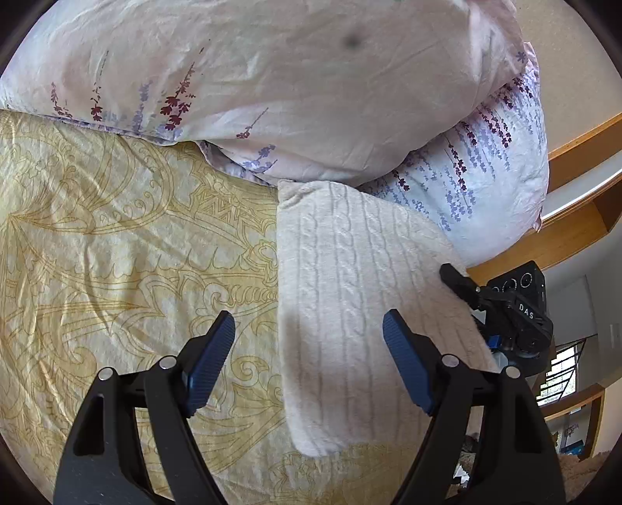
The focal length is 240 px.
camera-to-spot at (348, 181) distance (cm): 23
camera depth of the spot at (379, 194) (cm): 31
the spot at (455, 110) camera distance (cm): 16
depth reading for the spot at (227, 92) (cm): 11
